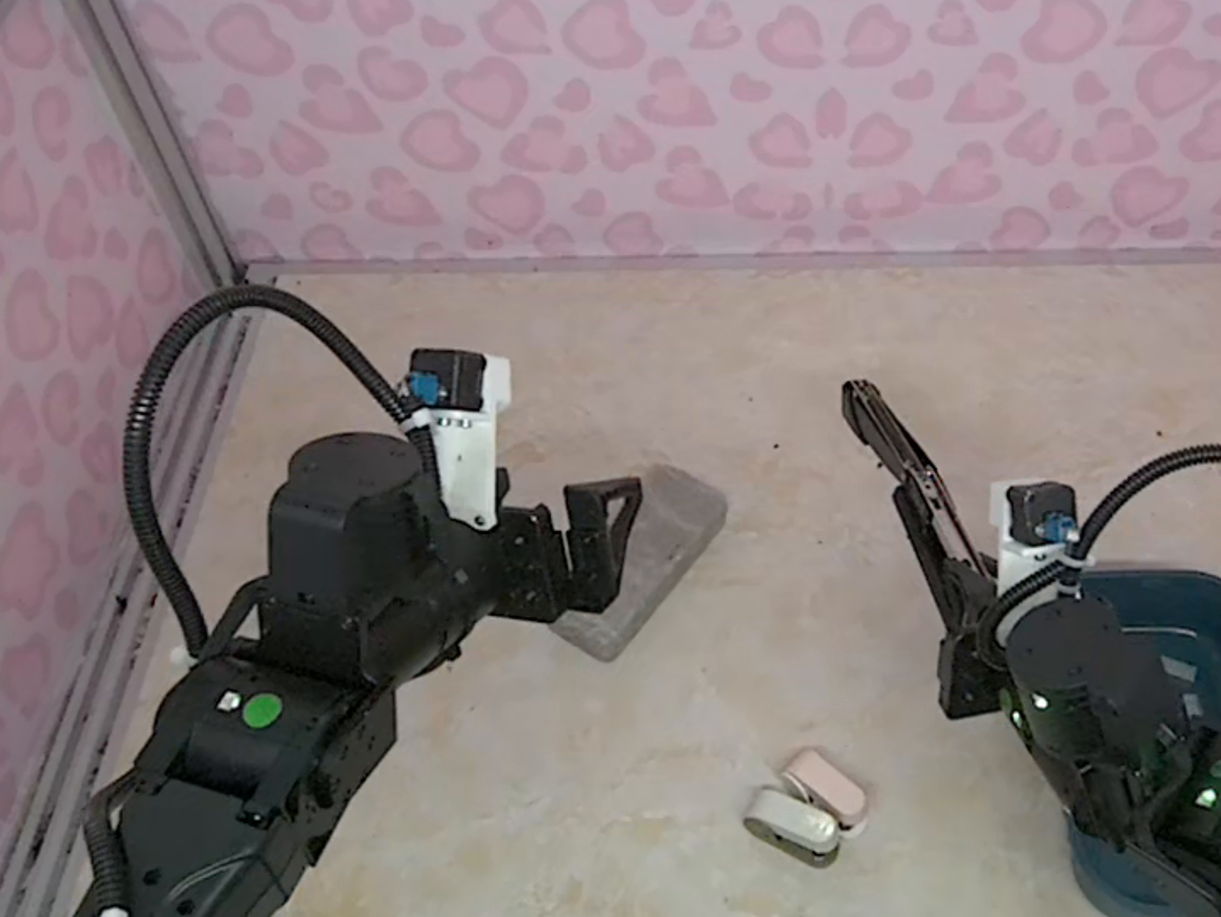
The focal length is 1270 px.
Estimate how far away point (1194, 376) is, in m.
1.156
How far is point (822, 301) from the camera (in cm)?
121.0
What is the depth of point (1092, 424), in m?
1.114
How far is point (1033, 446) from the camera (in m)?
1.093
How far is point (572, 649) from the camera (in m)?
0.970
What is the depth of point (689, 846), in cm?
88.0
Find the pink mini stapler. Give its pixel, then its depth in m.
(820, 780), 0.877 m
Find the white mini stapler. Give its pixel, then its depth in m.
(783, 820), 0.860 m
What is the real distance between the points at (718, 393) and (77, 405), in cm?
53.0
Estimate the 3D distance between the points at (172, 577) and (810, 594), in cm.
54.9
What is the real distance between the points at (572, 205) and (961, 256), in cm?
38.3
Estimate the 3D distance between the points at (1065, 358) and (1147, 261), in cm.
16.9
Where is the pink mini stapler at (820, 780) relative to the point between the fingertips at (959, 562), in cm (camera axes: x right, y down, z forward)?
-8.8, 15.8, 5.5
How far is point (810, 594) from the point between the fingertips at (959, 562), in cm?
20.9
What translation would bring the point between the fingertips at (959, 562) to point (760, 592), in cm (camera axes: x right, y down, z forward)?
-12.9, 5.2, 18.7
